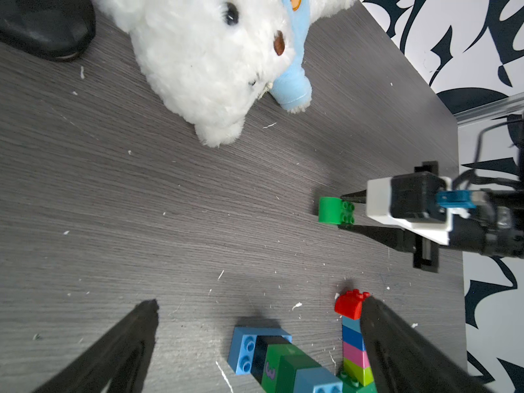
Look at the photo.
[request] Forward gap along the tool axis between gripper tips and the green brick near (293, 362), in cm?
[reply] approximately 3.9 centimeters
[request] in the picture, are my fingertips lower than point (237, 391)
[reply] no
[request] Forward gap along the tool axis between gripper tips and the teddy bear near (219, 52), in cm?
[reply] approximately 10.8 centimeters
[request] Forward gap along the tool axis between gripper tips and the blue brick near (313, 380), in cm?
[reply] approximately 2.4 centimeters
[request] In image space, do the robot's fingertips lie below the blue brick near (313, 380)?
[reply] no
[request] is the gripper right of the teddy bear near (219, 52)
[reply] yes
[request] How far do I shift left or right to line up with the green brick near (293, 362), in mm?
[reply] right by 31 millimeters
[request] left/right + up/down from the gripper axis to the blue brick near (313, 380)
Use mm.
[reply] right by 42 millimeters; down by 105 millimeters
